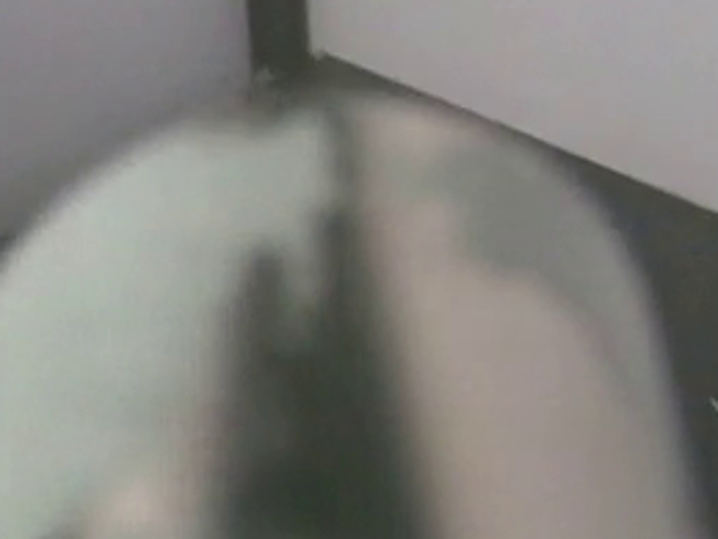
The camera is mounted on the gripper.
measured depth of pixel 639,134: 64.4 centimeters
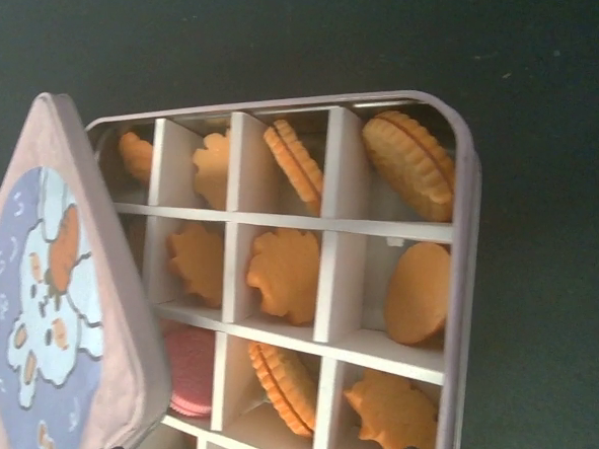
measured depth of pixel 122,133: 22.4 centimeters
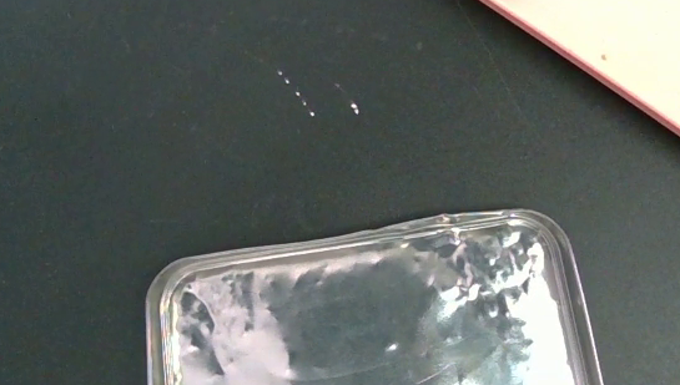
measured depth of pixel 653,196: 23.1 centimeters
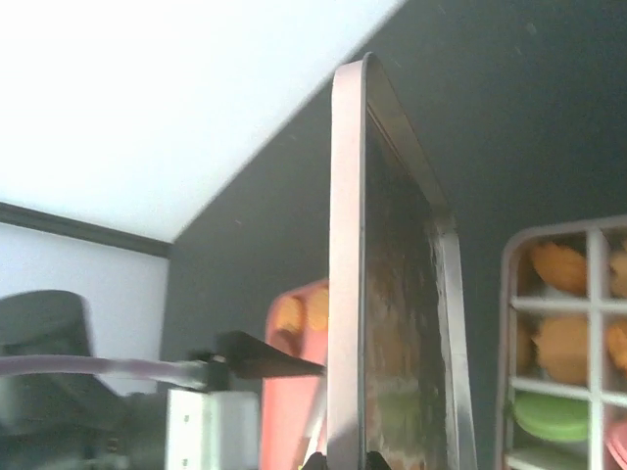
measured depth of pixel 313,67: 62.2 centimeters
